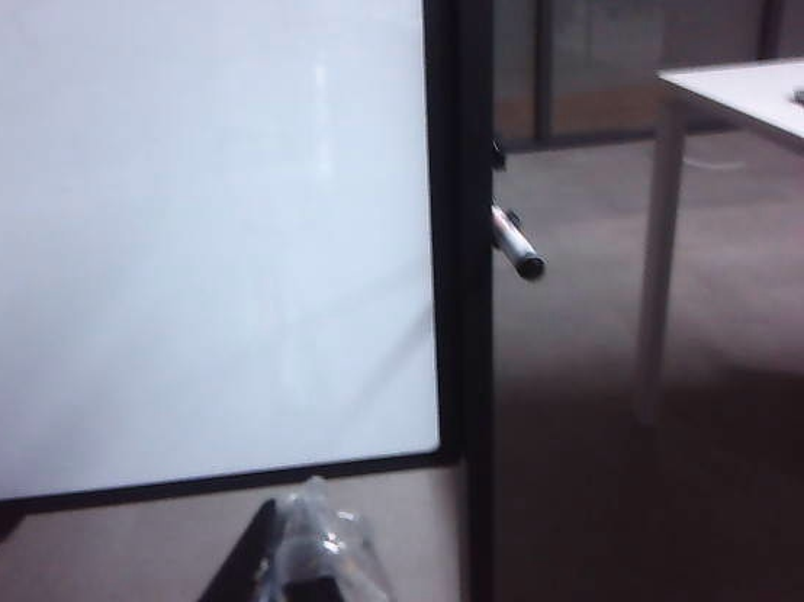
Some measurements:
Operator: How far am I from the whiteboard located at [157, 274], measured at the fingertips in inches?
Robot: about 13.6 inches
